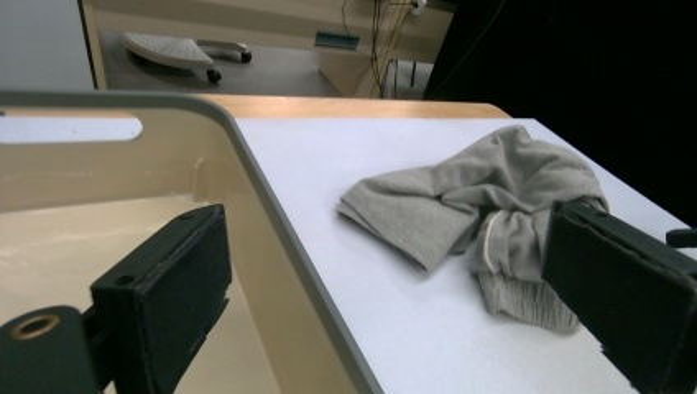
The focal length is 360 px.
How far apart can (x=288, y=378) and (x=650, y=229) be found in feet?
1.802

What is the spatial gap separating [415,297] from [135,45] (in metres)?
1.861

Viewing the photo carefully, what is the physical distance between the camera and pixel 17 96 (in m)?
0.204

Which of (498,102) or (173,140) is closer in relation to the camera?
(173,140)

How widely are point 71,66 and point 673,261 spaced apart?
59.04 inches

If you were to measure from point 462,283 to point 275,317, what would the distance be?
183mm

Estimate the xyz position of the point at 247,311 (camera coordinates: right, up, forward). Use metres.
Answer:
(-0.067, -0.076, 0.236)

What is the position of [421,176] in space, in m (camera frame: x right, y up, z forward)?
(0.076, 0.022, 0.374)

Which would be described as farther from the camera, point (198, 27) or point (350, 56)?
point (350, 56)

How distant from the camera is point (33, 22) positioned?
3.377ft

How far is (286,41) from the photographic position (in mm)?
1488

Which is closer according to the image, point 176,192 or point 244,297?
point 244,297

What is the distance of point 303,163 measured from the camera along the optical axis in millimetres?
387

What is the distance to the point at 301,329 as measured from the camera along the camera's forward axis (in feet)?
0.578

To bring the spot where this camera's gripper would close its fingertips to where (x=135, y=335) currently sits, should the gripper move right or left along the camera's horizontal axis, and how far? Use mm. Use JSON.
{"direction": "left", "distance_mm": 45}

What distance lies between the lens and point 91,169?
25.2 centimetres

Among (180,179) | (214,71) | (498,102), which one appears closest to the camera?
(180,179)

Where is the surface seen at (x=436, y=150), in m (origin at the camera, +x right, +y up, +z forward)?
(0.121, 0.065, 0.494)

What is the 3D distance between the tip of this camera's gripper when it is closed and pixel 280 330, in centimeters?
11.8

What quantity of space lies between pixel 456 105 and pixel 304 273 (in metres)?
0.633

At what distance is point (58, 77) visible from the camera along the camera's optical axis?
44.99 inches

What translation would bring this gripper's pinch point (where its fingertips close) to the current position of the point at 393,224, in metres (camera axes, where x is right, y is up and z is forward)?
(0.030, -0.016, 0.203)

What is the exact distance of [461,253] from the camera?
340 millimetres

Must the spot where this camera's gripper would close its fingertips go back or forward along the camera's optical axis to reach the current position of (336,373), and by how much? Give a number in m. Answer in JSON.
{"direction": "forward", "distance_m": 0.041}

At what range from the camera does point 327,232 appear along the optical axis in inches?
12.47

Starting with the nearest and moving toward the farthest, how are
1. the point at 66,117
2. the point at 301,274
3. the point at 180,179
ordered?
the point at 301,274
the point at 66,117
the point at 180,179

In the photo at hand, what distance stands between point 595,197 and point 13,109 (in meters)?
0.413
